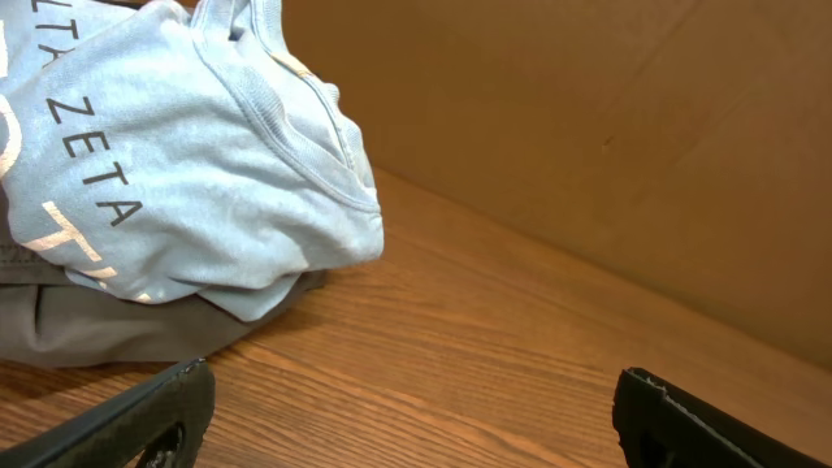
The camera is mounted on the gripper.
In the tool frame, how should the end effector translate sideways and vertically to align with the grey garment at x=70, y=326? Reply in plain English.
Go 0.156 m left and 0.048 m down.
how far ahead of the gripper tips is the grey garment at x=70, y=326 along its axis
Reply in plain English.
0.080 m.
